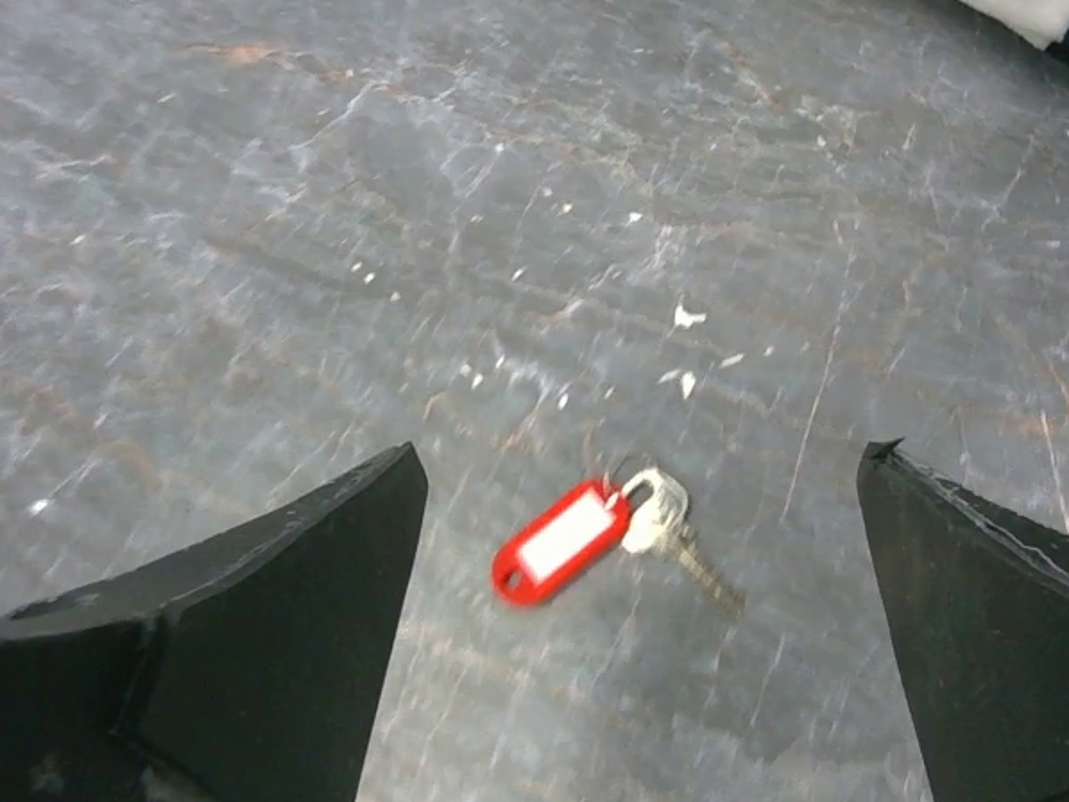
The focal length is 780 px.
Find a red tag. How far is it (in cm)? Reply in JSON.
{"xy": [543, 559], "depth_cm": 23.7}
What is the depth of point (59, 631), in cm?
6.1
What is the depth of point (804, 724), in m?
0.22
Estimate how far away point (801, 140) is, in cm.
29.8
